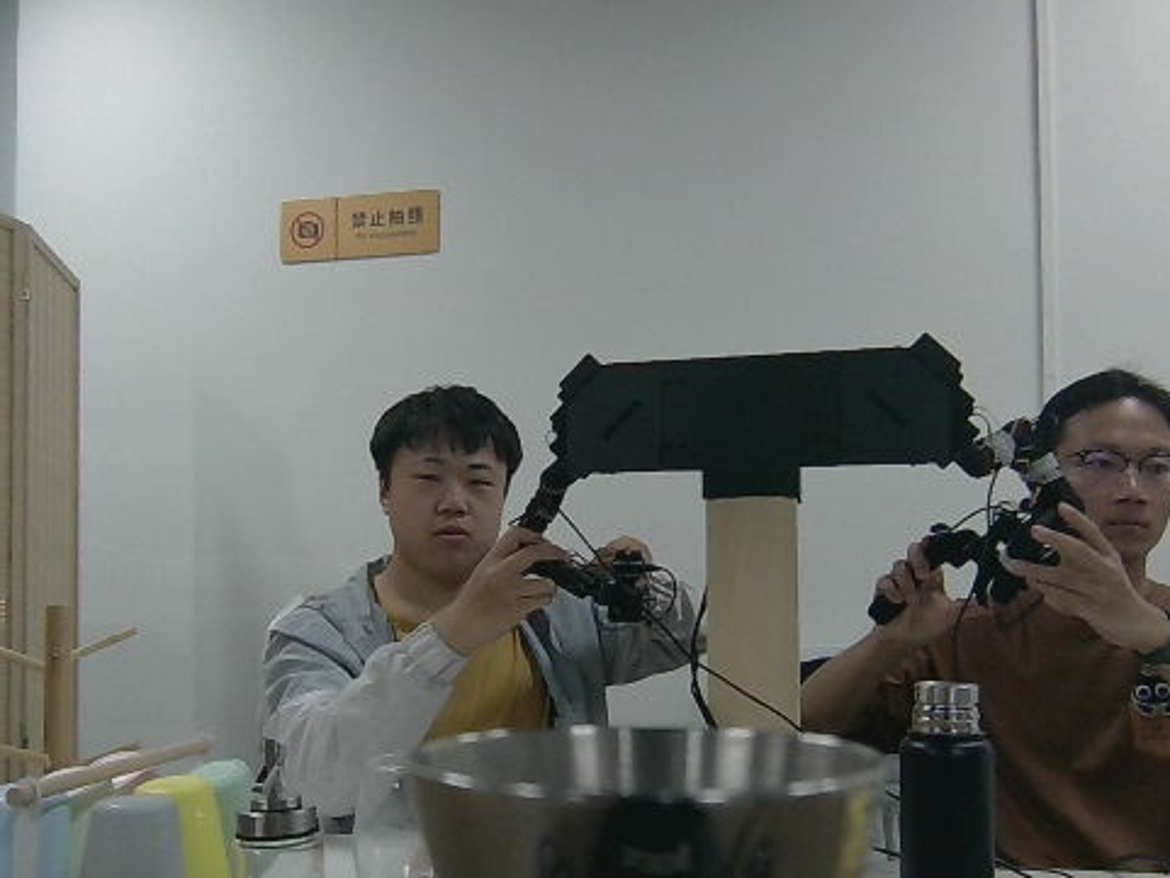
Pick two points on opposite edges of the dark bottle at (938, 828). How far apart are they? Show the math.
True size ≈ 6.5 cm
Edge pixels: (901, 828), (991, 828)
Size in pixels = 991 − 901 = 90 px
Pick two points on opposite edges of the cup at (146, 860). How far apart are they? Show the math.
True size ≈ 6.5 cm
Edge pixels: (81, 860), (183, 860)
Size in pixels = 183 − 81 = 102 px
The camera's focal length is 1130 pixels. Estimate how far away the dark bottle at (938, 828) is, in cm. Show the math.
Distance = focal length × true size ÷ size in pixels = 1130 × 6.5 ÷ 90 = 81.6 cm
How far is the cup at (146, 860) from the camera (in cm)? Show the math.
Distance = focal length × true size ÷ size in pixels = 1130 × 6.5 ÷ 102 = 72.0 cm
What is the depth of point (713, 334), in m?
2.50
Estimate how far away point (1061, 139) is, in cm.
234.1
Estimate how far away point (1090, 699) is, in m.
1.49
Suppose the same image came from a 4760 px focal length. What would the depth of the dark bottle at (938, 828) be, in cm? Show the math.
Distance = focal length × true size ÷ size in pixels = 4760 × 6.5 ÷ 90 = 343.8 cm
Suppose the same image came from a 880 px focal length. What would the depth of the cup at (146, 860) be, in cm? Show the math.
Distance = focal length × true size ÷ size in pixels = 880 × 6.5 ÷ 102 = 56.1 cm
